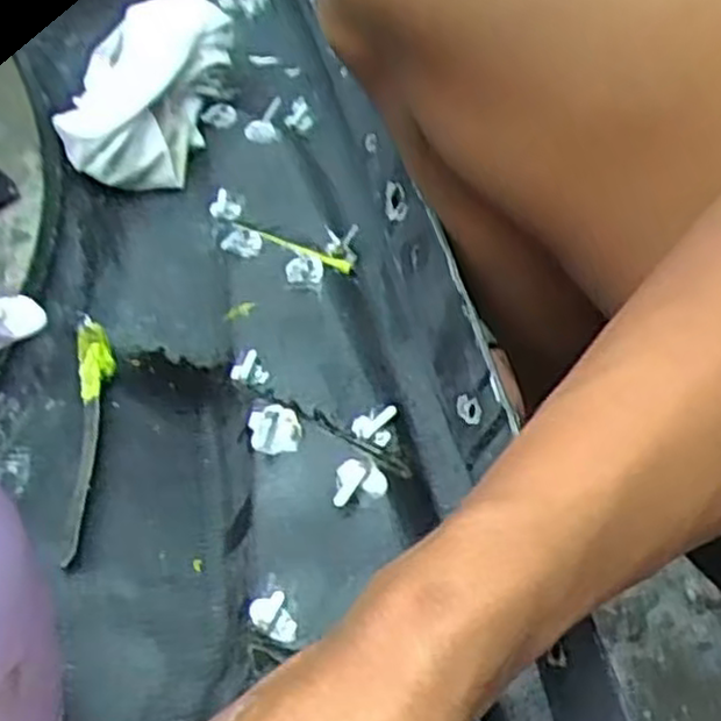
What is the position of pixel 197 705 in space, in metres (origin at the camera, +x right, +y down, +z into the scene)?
(-0.061, 0.128, 0.324)

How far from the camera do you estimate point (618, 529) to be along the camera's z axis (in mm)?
230

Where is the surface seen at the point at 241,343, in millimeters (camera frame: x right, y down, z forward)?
(-62, -9, 450)

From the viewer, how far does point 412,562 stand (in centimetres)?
22.7

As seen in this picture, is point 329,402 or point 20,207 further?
point 20,207

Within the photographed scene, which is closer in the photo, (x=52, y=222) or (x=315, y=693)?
(x=315, y=693)

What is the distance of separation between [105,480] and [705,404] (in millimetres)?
270

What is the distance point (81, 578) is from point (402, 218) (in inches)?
8.73

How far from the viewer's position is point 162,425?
0.427 metres

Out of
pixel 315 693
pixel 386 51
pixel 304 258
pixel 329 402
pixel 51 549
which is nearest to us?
pixel 315 693

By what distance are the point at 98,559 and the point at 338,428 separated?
121 millimetres

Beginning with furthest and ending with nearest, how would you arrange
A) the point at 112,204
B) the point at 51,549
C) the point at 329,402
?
the point at 112,204
the point at 329,402
the point at 51,549

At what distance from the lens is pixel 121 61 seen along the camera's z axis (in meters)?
0.585

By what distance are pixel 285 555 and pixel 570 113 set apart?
0.203 meters

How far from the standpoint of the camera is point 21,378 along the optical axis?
0.426 m

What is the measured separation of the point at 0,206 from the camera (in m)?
0.818

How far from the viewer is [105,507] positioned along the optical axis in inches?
15.09

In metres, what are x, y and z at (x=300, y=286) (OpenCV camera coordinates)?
(-0.032, -0.039, 0.457)

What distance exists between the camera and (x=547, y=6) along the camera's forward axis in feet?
0.948

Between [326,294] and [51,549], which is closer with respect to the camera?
[51,549]

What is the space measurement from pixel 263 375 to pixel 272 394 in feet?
0.044

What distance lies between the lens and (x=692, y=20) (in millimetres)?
303

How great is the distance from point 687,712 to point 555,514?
0.414 metres
